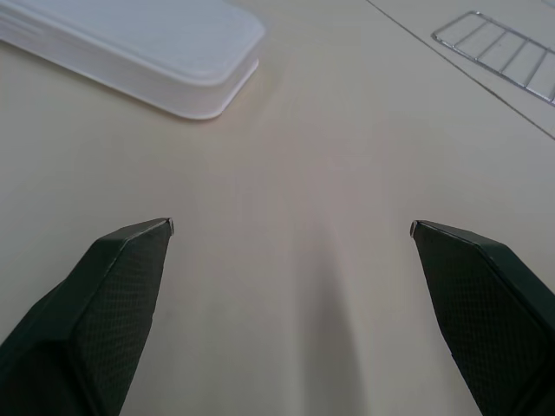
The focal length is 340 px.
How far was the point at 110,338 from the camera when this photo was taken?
0.06 m

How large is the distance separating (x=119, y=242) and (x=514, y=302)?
76mm

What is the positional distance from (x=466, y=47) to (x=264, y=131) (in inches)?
9.75

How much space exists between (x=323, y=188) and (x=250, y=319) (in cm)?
7.5

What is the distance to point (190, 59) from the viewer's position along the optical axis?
15.9cm

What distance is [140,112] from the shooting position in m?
0.17

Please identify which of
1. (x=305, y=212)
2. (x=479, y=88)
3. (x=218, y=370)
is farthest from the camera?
(x=479, y=88)

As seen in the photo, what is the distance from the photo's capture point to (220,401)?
104 mm

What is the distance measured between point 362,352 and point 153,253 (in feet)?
0.28

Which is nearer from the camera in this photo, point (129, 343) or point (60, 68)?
point (129, 343)

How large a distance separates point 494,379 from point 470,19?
0.40m

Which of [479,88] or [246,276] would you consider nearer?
[246,276]

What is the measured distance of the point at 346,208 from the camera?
16.4cm

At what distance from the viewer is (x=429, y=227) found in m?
0.09

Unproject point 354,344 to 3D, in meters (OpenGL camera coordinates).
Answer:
(0.030, -0.050, -0.126)

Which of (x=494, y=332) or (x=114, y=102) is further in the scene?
(x=114, y=102)

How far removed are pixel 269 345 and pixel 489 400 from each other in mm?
70

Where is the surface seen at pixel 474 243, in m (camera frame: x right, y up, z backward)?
(0.042, -0.007, -0.071)

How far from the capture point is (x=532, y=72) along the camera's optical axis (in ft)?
1.01

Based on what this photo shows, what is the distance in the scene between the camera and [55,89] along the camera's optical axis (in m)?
0.16

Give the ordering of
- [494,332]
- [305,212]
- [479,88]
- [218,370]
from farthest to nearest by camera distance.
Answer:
1. [479,88]
2. [305,212]
3. [218,370]
4. [494,332]

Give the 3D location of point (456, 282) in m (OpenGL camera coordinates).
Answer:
(0.042, -0.017, -0.077)

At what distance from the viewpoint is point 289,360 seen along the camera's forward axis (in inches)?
4.63
